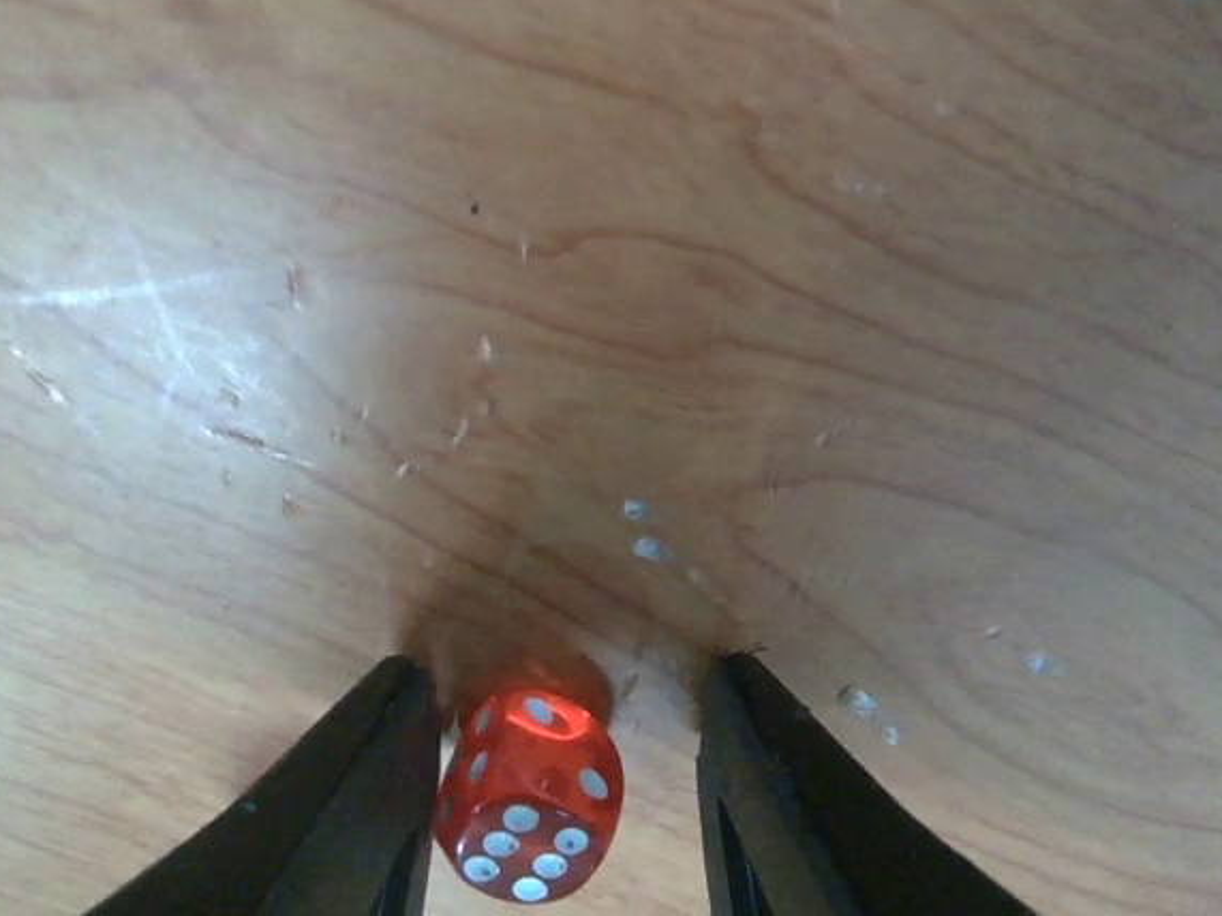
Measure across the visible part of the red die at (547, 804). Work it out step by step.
Physical size ≈ 1.9 cm
Edges: (449, 764), (613, 831)
Apparent size = sqrt((613 - 449)^2 + (831 - 764)^2) = 177 px
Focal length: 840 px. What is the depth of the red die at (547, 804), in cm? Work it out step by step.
Depth = focal length * physical size / apparent size = 840 * 1.9 / 177 = 9.0 cm
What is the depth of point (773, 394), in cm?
8.2
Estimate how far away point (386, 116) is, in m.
0.073
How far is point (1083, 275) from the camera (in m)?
0.077
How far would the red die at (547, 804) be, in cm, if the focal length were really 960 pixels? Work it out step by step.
Depth = focal length * physical size / apparent size = 960 * 1.9 / 177 = 10.3 cm
